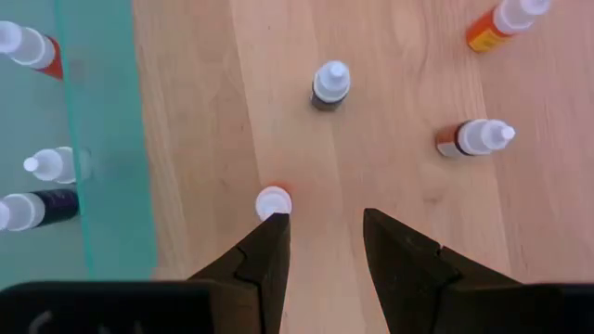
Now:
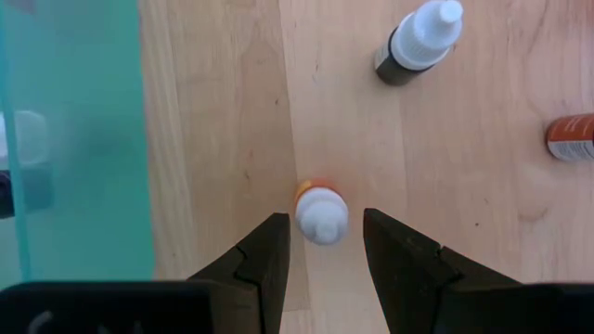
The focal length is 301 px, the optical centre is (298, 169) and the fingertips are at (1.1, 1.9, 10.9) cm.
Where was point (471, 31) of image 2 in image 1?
[376, 72]
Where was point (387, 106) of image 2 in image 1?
[322, 126]
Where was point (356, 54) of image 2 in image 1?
[297, 91]
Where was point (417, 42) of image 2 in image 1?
[324, 88]
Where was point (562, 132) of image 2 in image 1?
[442, 137]
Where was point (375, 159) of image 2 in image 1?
[316, 164]
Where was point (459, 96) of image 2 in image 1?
[373, 116]
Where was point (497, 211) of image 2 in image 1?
[408, 197]
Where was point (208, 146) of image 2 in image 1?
[193, 163]
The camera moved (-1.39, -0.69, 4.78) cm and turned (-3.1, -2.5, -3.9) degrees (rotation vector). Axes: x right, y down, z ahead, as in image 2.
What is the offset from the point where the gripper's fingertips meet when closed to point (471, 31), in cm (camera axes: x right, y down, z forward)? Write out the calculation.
Match in image 1: (376, 72)
Lens distortion: small
With the camera's turn undone = (376, 72) rotated by (3.1, 2.5, 3.9) degrees = (399, 59)
Disparity in x = 399 - 471 = -72 px
Pixels from centre = 399 - 298 = 101 px
Depth = (focal length × move right - pixels from centre × move ahead) / disparity = (301 × (-1.39) - 101 × 4.78) / (-72) = (-418.39 - 482.78) / (-72) = -901.17 / (-72) = 12.5 cm
Right of the camera = (x - centre x) × depth / focal length = (471 - 298) × 12.5 / 301 = 7.2 cm
Down from the camera = (y - centre y) × depth / focal length = (31 - 169) × 12.5 / 301 = -5.7 cm
Offset = (right, down, depth) - fingertips = (7.2, -5.7, 12.5) - (1.1, 1.9, 10.9) = (6.1, -7.6, 1.6) cm
Between the fingers? no
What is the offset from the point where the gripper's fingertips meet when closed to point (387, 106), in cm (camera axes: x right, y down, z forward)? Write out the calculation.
Match in image 1: (322, 126)
Lens distortion: small
With the camera's turn undone = (322, 126) rotated by (3.1, 2.5, 3.9) degrees = (339, 111)
Disparity in x = 339 - 387 = -48 px
Pixels from centre = 339 - 298 = 41 px
Depth = (focal length × move right - pixels from centre × move ahead) / disparity = (301 × (-1.39) - 41 × 4.78) / (-48) = (-418.39 - 195.98) / (-48) = -614.37 / (-48) = 12.8 cm
Right of the camera = (x - centre x) × depth / focal length = (387 - 298) × 12.8 / 301 = 3.8 cm
Down from the camera = (y - centre y) × depth / focal length = (106 - 169) × 12.8 / 301 = -2.7 cm
Offset = (right, down, depth) - fingertips = (3.8, -2.7, 12.8) - (1.1, 1.9, 10.9) = (2.7, -4.6, 1.9) cm
Between the fingers? no
